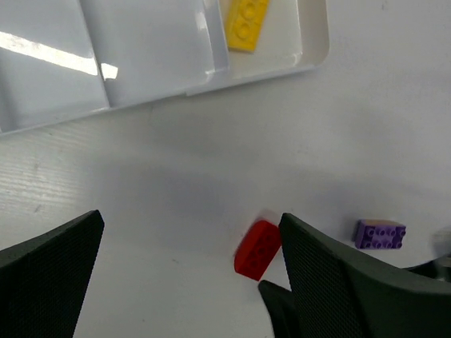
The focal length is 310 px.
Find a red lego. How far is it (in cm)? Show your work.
Position in the image: (259, 247)
Opposite edges: (242, 274), (272, 224)
Span in the image = sqrt((272 - 242)^2 + (274 - 224)^2) = 58 px
Real span ≈ 6.2 cm
Depth = focal length * real span / span in the image = 310 * 6.2 / 58 = 33.1 cm
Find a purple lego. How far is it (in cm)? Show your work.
Position in the image: (374, 233)
Opposite edges: (380, 220), (380, 248)
Span in the image = 248 - 220 = 28 px
Real span ≈ 3.4 cm
Depth = focal length * real span / span in the image = 310 * 3.4 / 28 = 37.6 cm
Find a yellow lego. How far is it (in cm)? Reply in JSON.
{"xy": [249, 1], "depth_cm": 25.6}
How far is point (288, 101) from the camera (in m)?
0.31
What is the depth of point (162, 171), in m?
0.30
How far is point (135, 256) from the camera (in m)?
0.32
